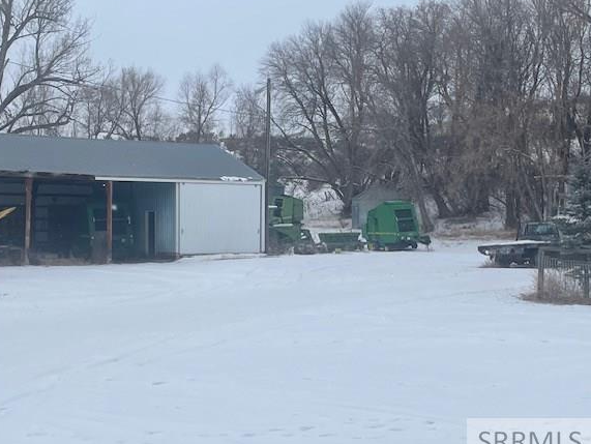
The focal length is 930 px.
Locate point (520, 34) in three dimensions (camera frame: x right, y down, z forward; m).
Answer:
(12.72, -10.61, 52.75)

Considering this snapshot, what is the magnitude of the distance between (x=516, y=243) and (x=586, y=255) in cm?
1141

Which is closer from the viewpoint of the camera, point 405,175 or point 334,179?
point 405,175

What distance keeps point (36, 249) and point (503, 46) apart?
29135 millimetres

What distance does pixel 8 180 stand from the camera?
37805mm

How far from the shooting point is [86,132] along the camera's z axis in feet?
238

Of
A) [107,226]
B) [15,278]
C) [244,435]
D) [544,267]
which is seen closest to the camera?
[244,435]

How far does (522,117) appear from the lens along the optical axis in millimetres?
48903

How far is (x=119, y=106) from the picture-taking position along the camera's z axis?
76.5m

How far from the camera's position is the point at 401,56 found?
6334 centimetres

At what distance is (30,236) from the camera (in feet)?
119

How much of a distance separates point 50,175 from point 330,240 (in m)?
14.6

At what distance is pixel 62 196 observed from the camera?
40.0 meters

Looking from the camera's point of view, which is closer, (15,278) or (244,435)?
(244,435)

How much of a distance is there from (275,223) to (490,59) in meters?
16.3

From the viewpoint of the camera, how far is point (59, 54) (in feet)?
195

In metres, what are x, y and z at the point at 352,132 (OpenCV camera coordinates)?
(4.29, -6.72, 70.19)

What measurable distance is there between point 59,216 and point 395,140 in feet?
89.2

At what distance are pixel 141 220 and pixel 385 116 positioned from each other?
87.5 feet

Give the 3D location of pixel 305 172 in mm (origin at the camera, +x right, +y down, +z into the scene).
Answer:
(853, -4097, 76673)

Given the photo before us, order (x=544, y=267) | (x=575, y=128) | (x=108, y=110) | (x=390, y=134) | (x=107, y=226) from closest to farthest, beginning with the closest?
(x=544, y=267) → (x=107, y=226) → (x=575, y=128) → (x=390, y=134) → (x=108, y=110)

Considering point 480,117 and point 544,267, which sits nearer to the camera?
point 544,267

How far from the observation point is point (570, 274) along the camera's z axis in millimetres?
19822
